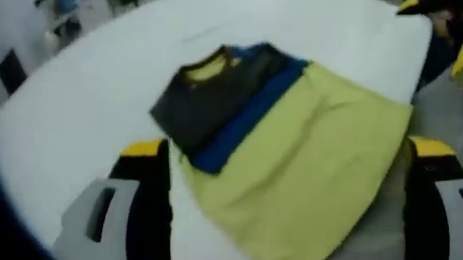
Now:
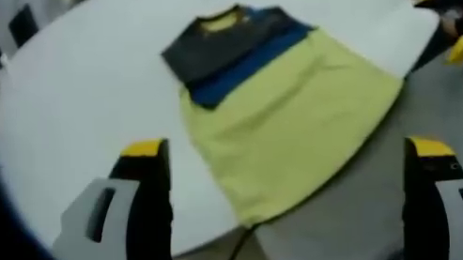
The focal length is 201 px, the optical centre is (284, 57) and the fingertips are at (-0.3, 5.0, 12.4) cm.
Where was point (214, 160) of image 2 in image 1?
[231, 229]
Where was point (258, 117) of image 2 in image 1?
[267, 179]
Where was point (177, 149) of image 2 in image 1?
[190, 223]
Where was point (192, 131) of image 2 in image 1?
[201, 201]
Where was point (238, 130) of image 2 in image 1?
[248, 195]
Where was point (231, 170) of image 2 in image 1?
[251, 236]
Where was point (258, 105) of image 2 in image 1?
[265, 165]
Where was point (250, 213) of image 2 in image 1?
out of view
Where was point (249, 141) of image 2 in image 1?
[262, 204]
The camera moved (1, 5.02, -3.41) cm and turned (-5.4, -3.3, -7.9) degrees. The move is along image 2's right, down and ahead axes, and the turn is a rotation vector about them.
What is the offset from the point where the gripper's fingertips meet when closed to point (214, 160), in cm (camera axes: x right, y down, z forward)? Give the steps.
Same point in image 1: (231, 229)
Lens distortion: too large to triangulate
Depth ≈ 23.1 cm
Right of the camera ≈ -9.4 cm
Down from the camera ≈ 13.8 cm
Offset = (right, down, depth) − fingertips = (-9.4, 13.8, 23.1) − (-0.3, 5.0, 12.4) = (-9.1, 8.8, 10.7) cm
Between the fingers? no
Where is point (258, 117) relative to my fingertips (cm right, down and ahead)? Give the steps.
Same point in image 1: (267, 179)
Lens distortion: too large to triangulate
Depth ≈ 29.4 cm
Right of the camera ≈ -4.0 cm
Down from the camera ≈ 9.1 cm
Offset = (right, down, depth) − fingertips = (-4.0, 9.1, 29.4) − (-0.3, 5.0, 12.4) = (-3.7, 4.1, 17.0) cm
Between the fingers? no
